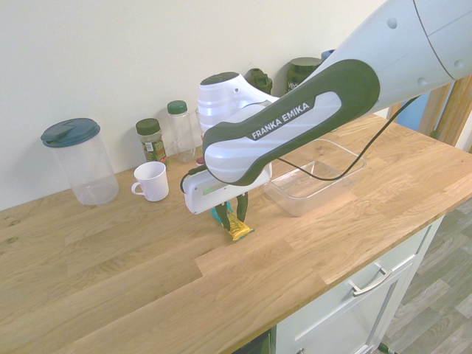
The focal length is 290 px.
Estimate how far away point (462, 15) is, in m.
0.240
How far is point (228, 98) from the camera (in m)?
0.467
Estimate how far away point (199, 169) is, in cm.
55.2
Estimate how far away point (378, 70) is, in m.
0.283
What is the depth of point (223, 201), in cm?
61.7
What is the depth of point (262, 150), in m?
0.367
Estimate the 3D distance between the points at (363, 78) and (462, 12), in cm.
8.6
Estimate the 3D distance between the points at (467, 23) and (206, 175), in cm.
42.5
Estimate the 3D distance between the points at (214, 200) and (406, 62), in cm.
40.9
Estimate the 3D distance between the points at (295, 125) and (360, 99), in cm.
7.2
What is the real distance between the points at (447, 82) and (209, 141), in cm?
27.8
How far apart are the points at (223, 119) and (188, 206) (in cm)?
19.7
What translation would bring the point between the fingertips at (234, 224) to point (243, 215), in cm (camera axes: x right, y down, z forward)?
2.1, -2.3, -1.6
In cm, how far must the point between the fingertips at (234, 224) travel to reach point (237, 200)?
6.6
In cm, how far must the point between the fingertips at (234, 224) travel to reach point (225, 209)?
7.3
